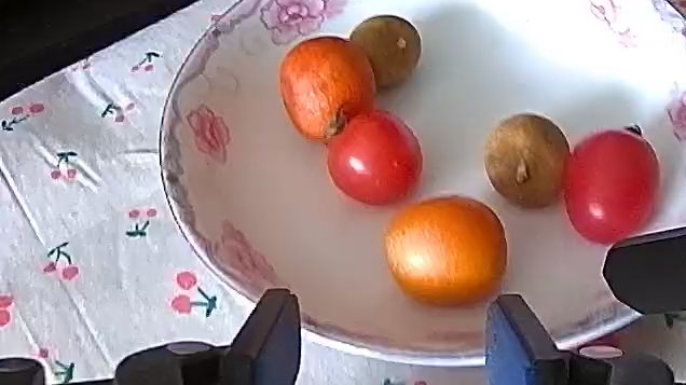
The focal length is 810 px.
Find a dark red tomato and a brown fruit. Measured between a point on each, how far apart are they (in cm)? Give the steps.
Dark red tomato: at (373, 156), depth: about 23.8 cm
Brown fruit: at (529, 147), depth: about 24.0 cm
Offset in the image plane: about 4.7 cm
Depth offset = 24.0 - 23.8 = 0.2 cm
Distance = sqrt(offset in the image plane^2 + depth offset^2) = sqrt(4.7^2 + 0.2^2) = 4.7 cm
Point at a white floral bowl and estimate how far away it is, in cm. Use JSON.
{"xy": [523, 25], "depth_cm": 30.3}
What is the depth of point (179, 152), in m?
0.242
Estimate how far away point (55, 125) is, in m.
0.283
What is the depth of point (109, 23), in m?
0.380
